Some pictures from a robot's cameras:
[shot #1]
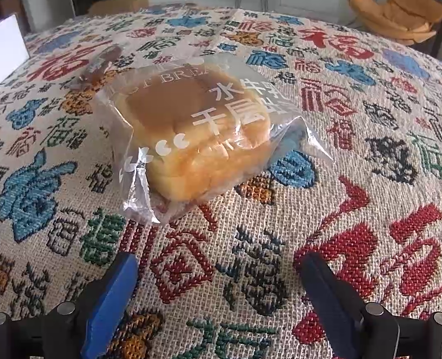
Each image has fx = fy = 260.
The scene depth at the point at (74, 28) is 434 mm.
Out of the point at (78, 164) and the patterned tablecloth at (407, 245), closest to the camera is the patterned tablecloth at (407, 245).
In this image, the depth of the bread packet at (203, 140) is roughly 112 mm.
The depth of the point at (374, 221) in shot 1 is 132 mm.
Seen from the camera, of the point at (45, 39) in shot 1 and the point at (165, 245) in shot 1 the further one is the point at (45, 39) in shot 1.
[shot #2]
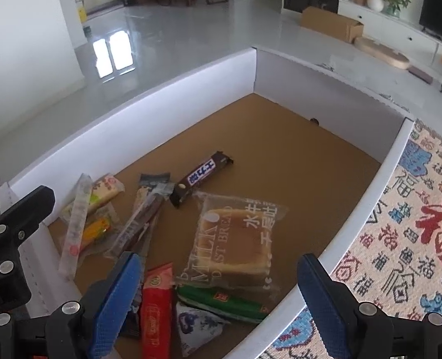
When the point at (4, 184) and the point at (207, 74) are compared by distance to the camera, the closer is the point at (4, 184).
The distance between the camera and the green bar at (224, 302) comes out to 215 mm.
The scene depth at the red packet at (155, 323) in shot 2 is 198 mm.
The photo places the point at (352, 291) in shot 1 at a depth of 76 mm.
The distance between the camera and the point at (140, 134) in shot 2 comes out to 336 mm.
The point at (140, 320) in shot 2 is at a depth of 204 mm.
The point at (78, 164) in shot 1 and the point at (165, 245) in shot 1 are 94 mm apart.
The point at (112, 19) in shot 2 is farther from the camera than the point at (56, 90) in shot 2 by 1702 mm.
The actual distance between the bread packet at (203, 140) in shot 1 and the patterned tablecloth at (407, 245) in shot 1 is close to 131 mm.
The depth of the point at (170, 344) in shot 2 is 194 mm.
